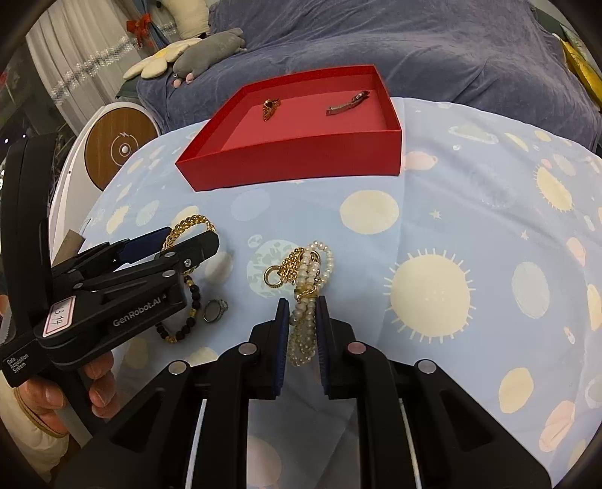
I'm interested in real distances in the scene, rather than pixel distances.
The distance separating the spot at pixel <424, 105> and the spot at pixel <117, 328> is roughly 40.0 cm.
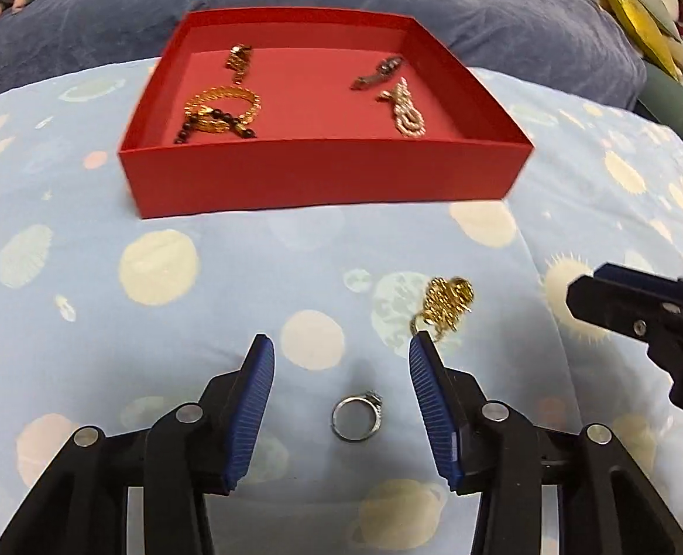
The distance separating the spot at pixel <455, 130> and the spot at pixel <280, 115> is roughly 14.3 cm.
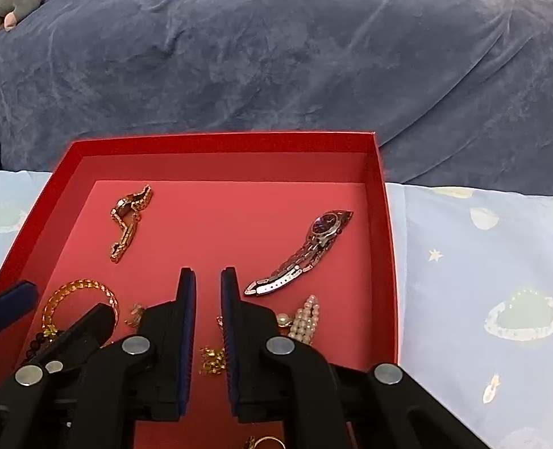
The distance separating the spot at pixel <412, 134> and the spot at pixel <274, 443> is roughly 62.9 cm.
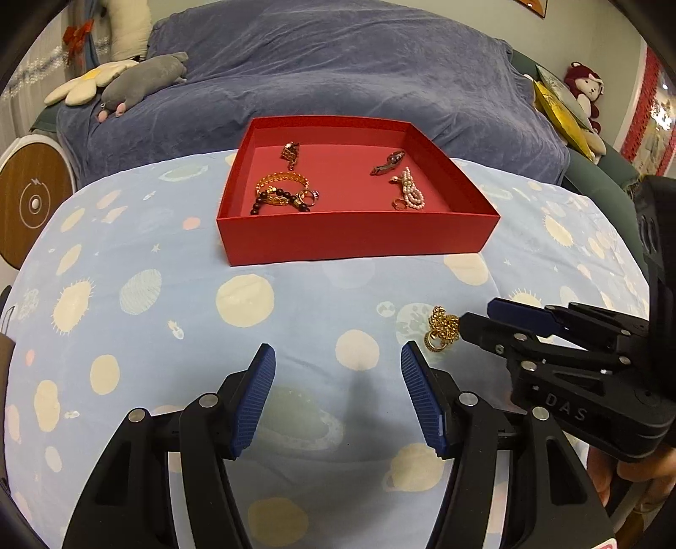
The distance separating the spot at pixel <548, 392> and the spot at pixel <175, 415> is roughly 13.4 cm.
